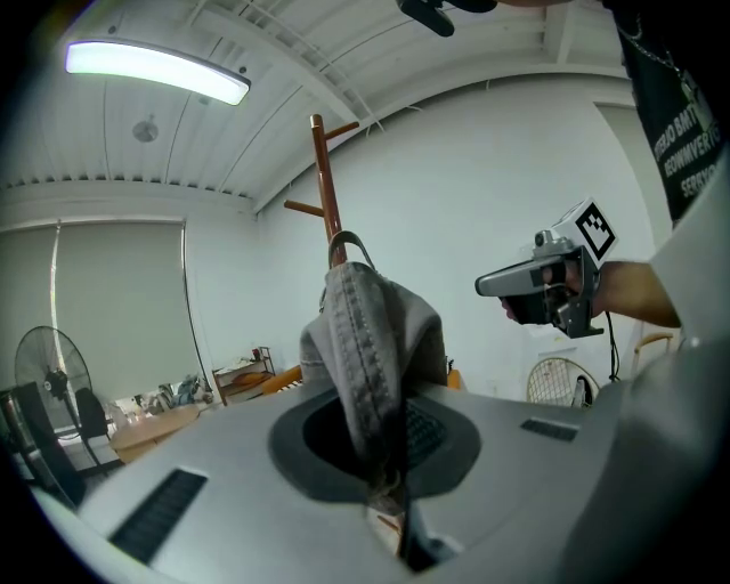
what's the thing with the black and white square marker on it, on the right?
It's a handheld gripper device, held in someone's hand.
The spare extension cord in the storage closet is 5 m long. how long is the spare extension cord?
The spare extension cord is 5 m long.
Of pixel column 232, row 353 and pixel column 499, row 335, which sits deeper in the scene? Use a full sentence.
Given pixel column 232, row 353 and pixel column 499, row 335, the farther one from the lens is pixel column 232, row 353.
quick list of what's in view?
bag, wooden stand, fan, light, handheld gripper, blinds, table
How much is the distance from pixel column 249, row 233 to the coat rack at pixel column 327, row 181? Give it in inches. A rough figure will do. Use a full sentence.
The distance separating pixel column 249, row 233 and the coat rack at pixel column 327, row 181 is roughly 100 inches.
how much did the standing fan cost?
Can't tell the fan's price from a photo.
please estimate depth for pixel column 322, row 147
Give it in inches. A rough figure will do. Use a full sentence.
The camera sees pixel column 322, row 147 at a depth of 13 inches.
At what distance from the camera does the coat rack at pixel column 327, row 181 appear? Give it in inches. A rough figure will do. Use a full sentence.
From where the picture was taken, the coat rack at pixel column 327, row 181 is about 13 inches away.
